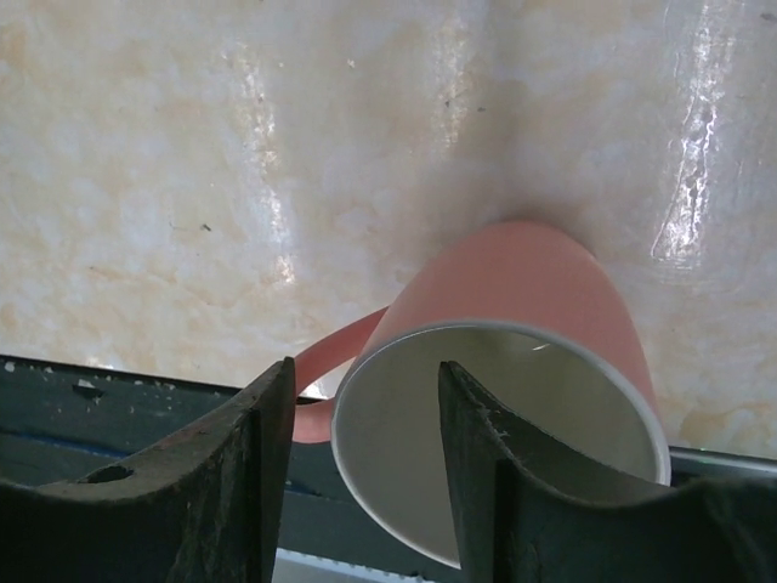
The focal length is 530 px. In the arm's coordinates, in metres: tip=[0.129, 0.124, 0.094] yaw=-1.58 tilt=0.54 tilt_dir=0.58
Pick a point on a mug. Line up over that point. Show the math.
Mug: at (521, 292)
Going straight down, the gripper lands at: (366, 367)
Offset right in the image ≈ 0.040 m
Offset up in the image ≈ 0.028 m
Image right, in the arm's axes = (cos(yaw), sin(yaw)) = (cos(-1.58), sin(-1.58)) = (-0.009, -1.000)
Image up, in the arm's axes = (-sin(yaw), cos(yaw)) = (1.000, -0.009)
Move = offset right × image right + offset up × image up = 0.040 × (-0.009, -1.000) + 0.028 × (1.000, -0.009) = (0.028, -0.040) m
Goal = tip + move = (0.129, 0.124) + (0.028, -0.040) = (0.157, 0.084) m
Distance to move = √(0.028² + (-0.040)²) = 0.049 m
Already lined up (within 0.02 m)? 0.049 ≥ 0.02, so no
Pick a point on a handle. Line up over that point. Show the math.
Handle: at (333, 358)
Going straight down, the gripper lands at: (366, 367)
Offset right in the image ≈ -0.019 m
Offset up in the image ≈ -0.014 m
Image right, in the arm's axes = (cos(yaw), sin(yaw)) = (cos(-1.58), sin(-1.58)) = (-0.009, -1.000)
Image up, in the arm's axes = (-sin(yaw), cos(yaw)) = (1.000, -0.009)
Move = offset right × image right + offset up × image up = -0.019 × (-0.009, -1.000) + (-0.014) × (1.000, -0.009) = (-0.014, 0.019) m
Goal = tip + move = (0.129, 0.124) + (-0.014, 0.019) = (0.115, 0.143) m
Distance to move = √((-0.014)² + 0.019²) = 0.024 m
Already lined up (within 0.02 m)? 0.024 ≥ 0.02, so no
